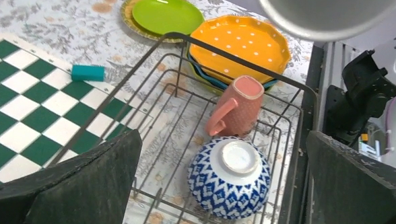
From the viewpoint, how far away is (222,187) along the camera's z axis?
35.0cm

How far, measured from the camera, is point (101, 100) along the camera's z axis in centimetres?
47.9

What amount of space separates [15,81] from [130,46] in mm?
199

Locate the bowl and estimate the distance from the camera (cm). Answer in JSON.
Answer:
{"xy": [230, 176], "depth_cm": 35.2}

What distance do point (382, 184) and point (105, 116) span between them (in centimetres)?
43.1

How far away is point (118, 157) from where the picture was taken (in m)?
0.12

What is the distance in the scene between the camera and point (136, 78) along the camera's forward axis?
20.65 inches

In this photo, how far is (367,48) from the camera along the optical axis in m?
0.74

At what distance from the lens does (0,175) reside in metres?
0.38

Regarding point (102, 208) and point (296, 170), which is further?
point (296, 170)

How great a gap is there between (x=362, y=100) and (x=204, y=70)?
27.4 centimetres

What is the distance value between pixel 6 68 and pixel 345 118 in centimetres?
57.9

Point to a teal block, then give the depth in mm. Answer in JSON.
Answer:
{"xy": [87, 71], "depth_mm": 492}

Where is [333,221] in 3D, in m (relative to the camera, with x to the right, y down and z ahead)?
(0.052, 0.042, 0.108)

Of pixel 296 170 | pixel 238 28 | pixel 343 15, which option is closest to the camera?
pixel 343 15

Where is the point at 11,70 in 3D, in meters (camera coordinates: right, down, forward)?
(-0.294, -0.067, 0.482)

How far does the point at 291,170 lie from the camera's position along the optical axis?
46.4 cm

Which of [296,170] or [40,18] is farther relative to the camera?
[40,18]

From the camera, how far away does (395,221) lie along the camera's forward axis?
6.7 centimetres
